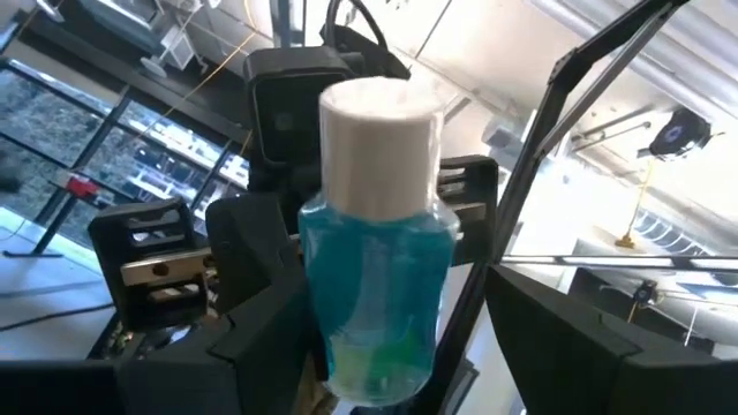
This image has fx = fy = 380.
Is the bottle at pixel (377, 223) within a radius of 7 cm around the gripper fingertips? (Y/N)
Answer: Y
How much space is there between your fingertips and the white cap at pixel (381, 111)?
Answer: 0.056 m
